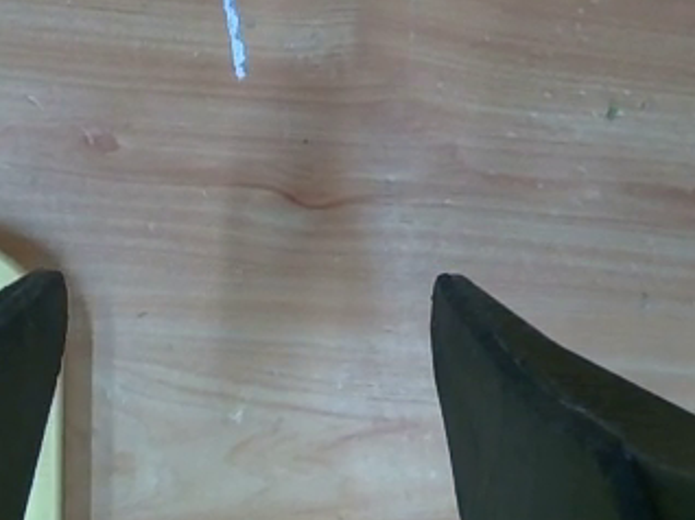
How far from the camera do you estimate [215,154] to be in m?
0.23

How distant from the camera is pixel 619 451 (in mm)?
78

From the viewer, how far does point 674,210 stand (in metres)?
0.25

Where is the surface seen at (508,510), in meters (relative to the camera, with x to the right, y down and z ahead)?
(0.019, 0.030, 0.106)

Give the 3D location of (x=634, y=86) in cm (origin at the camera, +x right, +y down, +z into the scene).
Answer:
(8.0, -4.9, 24.2)

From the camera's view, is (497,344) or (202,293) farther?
(202,293)

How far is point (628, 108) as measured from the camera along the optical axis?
24.2 centimetres

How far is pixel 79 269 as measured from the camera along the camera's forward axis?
0.23 m

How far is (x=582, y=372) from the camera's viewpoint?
0.10 m

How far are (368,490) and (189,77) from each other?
0.416 ft

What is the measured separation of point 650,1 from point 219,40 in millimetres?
121

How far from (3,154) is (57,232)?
0.03 metres

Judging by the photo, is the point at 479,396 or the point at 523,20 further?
the point at 523,20

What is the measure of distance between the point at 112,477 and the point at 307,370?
0.06 metres

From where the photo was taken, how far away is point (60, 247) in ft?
0.75

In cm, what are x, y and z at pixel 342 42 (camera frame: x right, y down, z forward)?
(-0.2, -6.0, 23.0)

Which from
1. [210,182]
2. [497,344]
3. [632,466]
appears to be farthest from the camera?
[210,182]

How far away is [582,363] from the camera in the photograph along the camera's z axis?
106 mm

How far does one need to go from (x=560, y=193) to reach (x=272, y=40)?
0.300ft

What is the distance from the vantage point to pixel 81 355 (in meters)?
0.23

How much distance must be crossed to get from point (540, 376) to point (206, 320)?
0.493 ft

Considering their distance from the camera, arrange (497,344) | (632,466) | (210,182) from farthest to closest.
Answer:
(210,182) → (497,344) → (632,466)
